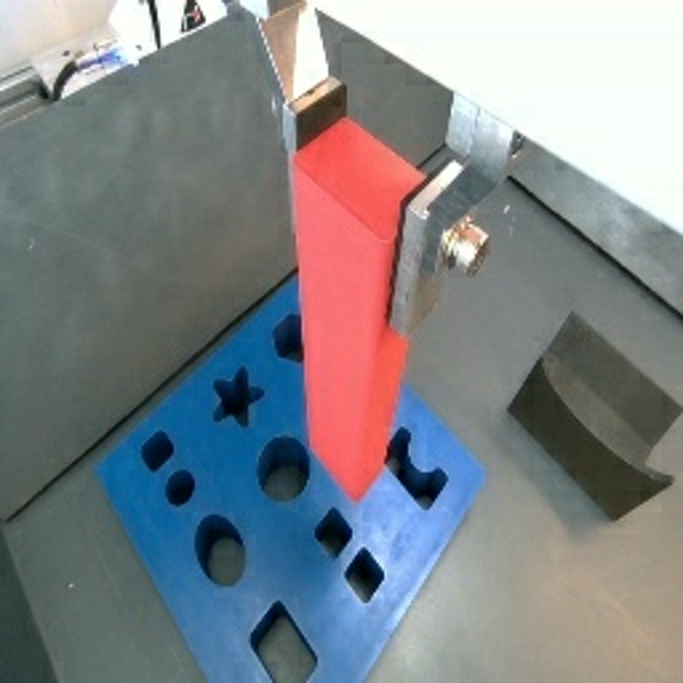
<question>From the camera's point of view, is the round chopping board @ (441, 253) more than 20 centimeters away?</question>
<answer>round chopping board not visible</answer>
<question>How far into the scene is the surface at (542, 158), counting from the camera? In cm, please.</question>
<answer>56.7</answer>
<question>distance from camera to the blue board @ (294, 521)? In cm, please.</question>
<answer>32.2</answer>
